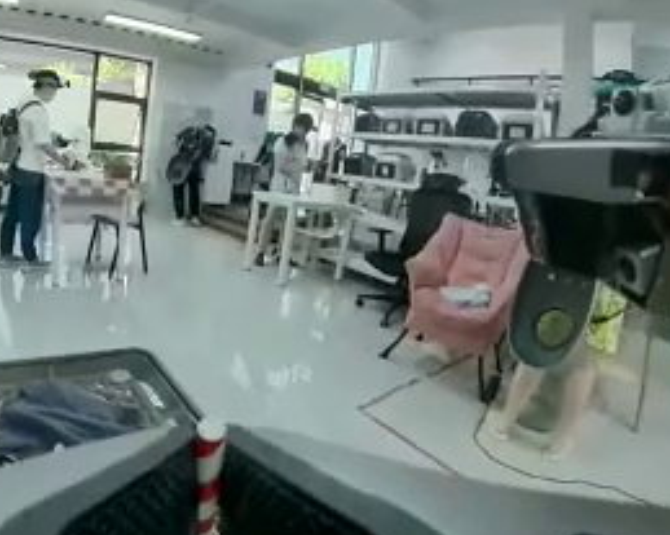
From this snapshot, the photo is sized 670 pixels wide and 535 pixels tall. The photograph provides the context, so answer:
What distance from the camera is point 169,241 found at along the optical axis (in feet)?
13.51

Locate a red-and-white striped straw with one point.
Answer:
(205,492)

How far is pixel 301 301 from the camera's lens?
10.444 feet

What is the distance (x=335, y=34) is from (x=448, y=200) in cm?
287.0

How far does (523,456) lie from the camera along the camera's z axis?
1.81m

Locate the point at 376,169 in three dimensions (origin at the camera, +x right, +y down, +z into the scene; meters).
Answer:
(0.437, -0.979, 3.965)

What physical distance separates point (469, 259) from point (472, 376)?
0.72 meters

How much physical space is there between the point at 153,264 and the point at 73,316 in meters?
1.32

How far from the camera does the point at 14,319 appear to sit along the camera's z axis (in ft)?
5.57

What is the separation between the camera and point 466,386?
7.781 ft

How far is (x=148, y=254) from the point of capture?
11.578 ft

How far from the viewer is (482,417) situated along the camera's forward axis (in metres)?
2.06

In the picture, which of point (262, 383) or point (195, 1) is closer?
point (262, 383)

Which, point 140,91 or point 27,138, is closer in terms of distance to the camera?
point 27,138

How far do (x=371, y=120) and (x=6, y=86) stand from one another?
4.93 meters

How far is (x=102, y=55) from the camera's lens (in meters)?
4.47

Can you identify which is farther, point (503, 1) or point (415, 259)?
point (503, 1)

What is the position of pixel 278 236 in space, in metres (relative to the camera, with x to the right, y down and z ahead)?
(-0.610, -0.339, 4.256)
